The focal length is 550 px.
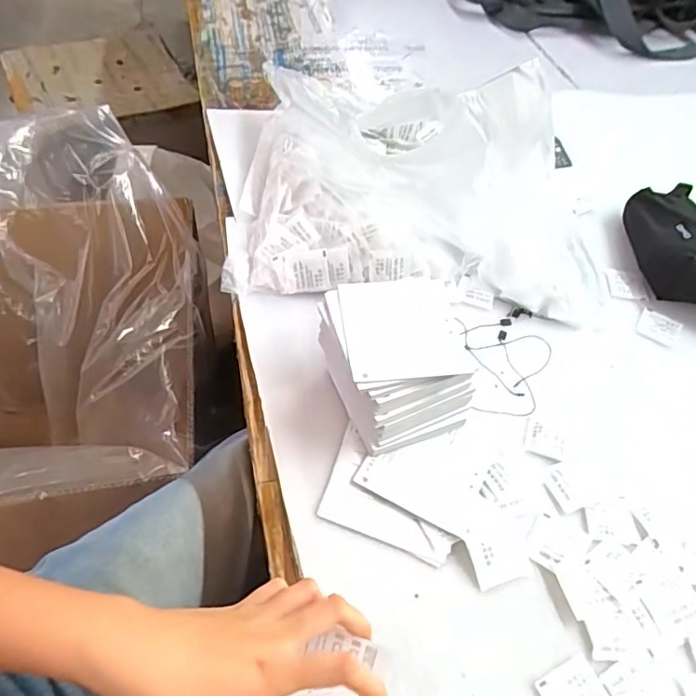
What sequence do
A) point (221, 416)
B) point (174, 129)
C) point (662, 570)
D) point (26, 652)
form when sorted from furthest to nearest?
1. point (174, 129)
2. point (221, 416)
3. point (662, 570)
4. point (26, 652)

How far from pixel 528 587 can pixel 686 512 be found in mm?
161

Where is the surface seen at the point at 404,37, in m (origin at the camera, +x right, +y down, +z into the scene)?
(0.104, -0.574, 1.010)

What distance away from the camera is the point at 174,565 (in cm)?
44.0

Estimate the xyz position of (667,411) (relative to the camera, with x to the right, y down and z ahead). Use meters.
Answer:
(0.302, 0.060, 0.516)

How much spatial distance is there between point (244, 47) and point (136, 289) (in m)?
0.467

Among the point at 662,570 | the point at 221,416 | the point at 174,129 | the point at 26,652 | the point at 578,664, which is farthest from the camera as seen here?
the point at 174,129

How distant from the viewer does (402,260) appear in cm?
55.4

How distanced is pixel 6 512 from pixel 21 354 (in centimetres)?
35.7

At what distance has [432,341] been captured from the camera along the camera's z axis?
427 mm

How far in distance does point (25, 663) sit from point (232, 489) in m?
0.234

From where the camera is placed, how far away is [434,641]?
14.47 inches

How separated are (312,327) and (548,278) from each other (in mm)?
246

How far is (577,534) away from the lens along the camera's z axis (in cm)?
42.3

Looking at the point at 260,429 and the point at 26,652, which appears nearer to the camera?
the point at 26,652

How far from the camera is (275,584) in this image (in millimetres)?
359

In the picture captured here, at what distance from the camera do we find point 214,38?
0.951 m

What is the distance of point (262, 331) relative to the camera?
537 millimetres

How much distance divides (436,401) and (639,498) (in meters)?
0.187

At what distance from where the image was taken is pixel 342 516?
0.416 m

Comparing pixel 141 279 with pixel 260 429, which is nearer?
pixel 260 429

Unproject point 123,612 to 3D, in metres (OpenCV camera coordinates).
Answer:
(-0.124, 0.146, 0.301)

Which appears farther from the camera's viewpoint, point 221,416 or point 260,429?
point 221,416
